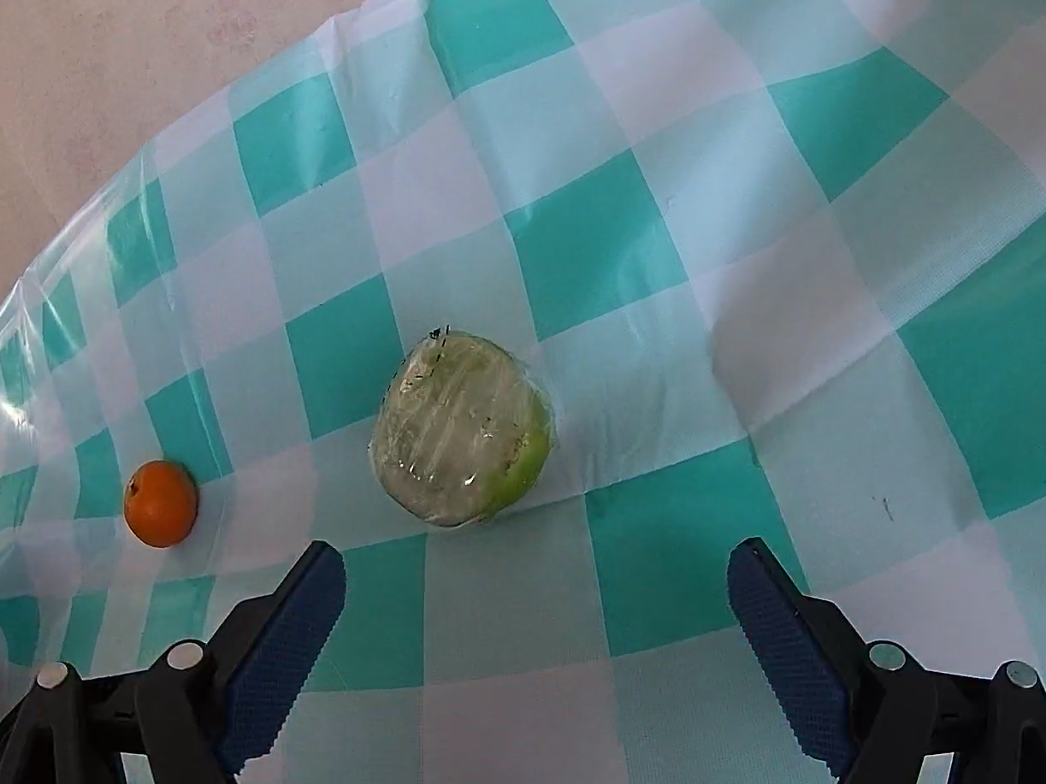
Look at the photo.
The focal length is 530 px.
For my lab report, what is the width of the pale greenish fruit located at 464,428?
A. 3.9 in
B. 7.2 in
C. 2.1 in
C
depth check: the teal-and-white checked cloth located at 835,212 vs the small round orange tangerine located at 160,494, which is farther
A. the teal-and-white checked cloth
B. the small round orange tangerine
B
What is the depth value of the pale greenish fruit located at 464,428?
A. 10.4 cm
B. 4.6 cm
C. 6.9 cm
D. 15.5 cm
D
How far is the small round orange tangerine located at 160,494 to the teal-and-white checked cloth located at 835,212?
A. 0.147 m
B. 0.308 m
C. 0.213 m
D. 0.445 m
B
